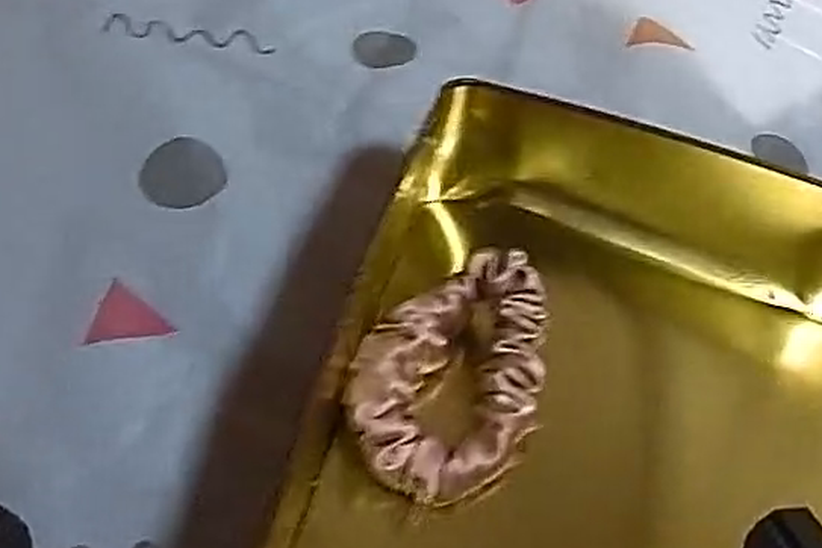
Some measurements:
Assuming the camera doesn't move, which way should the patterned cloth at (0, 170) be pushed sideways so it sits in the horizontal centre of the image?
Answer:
right
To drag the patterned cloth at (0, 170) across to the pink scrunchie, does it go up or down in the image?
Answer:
down
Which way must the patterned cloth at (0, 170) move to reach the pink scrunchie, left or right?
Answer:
right
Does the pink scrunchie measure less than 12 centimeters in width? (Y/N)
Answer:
Y.
